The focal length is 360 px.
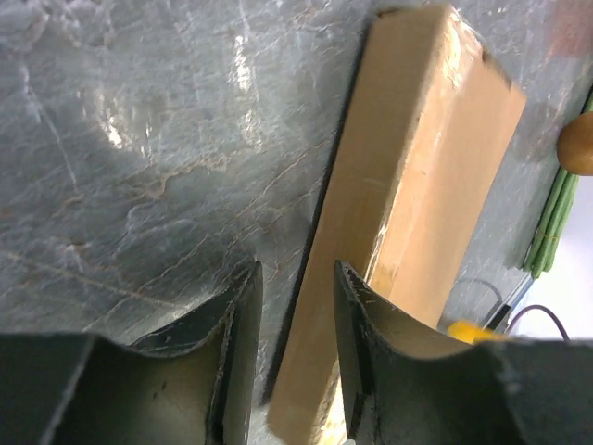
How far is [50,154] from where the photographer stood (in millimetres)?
88

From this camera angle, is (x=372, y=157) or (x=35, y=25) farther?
(x=372, y=157)

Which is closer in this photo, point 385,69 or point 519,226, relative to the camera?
point 385,69

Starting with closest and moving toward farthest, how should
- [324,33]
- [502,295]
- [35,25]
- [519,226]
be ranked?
[35,25] → [324,33] → [519,226] → [502,295]

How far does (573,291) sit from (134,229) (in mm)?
840

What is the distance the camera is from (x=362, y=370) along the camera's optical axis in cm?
8.2

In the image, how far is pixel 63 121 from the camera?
0.09 m

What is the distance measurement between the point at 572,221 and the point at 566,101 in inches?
12.85

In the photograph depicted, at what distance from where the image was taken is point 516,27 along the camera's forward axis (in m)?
0.25

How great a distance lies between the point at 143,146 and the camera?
0.336 ft

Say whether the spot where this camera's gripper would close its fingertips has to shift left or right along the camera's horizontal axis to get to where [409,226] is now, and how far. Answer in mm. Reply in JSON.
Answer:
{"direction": "right", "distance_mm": 49}

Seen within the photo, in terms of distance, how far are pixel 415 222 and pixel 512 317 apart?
60.6cm

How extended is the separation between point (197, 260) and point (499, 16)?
9.33 inches

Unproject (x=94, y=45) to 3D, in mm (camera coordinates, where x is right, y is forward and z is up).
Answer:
(-50, 86, 43)

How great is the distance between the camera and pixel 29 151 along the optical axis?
3.33 inches

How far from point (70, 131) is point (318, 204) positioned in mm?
101

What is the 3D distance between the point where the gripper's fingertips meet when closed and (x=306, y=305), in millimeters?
28

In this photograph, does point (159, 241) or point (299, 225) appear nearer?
point (159, 241)

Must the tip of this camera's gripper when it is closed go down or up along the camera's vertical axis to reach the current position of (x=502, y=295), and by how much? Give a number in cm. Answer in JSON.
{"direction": "down", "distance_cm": 8.9}

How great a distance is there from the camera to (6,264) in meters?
0.09

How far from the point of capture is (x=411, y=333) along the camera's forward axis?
3.05 inches

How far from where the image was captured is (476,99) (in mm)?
166

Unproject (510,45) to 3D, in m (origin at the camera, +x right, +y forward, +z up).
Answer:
(0.147, 0.253, 0.125)

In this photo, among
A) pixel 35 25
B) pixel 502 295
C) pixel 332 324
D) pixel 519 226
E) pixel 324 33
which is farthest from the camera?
pixel 502 295

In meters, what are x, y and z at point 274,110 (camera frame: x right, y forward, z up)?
(-0.010, 0.130, 0.040)

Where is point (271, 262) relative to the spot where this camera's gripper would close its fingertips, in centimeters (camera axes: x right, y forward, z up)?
(-1.1, 0.8, 0.2)

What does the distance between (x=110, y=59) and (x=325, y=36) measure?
7.8 cm
